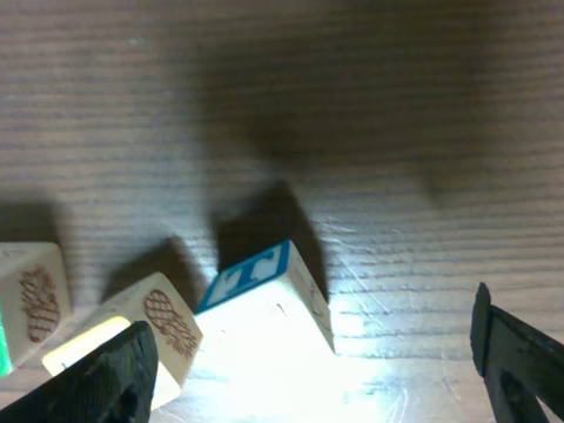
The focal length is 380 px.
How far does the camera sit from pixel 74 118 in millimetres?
124

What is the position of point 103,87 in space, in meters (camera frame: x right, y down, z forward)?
(-0.055, -0.039, 0.121)

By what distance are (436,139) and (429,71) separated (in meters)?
0.021

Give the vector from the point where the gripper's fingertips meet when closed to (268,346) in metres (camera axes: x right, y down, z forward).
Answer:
(-0.010, 0.003, 0.011)

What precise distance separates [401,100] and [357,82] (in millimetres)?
15

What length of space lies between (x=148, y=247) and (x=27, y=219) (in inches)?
1.64

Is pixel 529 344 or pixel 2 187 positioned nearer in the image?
pixel 529 344

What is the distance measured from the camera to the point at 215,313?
105 millimetres

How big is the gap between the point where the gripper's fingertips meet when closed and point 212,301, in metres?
0.032

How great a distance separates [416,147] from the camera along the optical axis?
0.392 feet

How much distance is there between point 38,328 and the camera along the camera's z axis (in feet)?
0.406

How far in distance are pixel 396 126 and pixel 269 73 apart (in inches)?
1.69

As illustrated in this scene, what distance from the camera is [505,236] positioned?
0.125 metres

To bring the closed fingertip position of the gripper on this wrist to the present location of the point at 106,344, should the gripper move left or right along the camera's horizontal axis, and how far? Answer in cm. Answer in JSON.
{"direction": "left", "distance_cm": 4.2}

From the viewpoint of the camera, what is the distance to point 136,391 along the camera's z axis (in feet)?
0.289

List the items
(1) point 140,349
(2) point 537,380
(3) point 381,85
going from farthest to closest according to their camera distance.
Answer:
(3) point 381,85
(1) point 140,349
(2) point 537,380

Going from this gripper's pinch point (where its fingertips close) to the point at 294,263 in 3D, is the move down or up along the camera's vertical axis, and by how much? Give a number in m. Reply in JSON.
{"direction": "up", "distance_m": 0.018}

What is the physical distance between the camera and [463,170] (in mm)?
120

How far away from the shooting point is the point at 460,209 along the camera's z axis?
0.123 m

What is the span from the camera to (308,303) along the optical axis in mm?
108

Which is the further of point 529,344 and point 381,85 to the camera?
point 381,85

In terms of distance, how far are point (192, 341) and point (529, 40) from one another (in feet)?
0.467

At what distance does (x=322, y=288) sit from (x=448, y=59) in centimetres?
8.5

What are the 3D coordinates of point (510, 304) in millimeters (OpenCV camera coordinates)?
(82, 33, 130)

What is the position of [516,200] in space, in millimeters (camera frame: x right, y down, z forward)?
(78, -4, 121)

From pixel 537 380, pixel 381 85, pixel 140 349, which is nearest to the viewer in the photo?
pixel 537 380
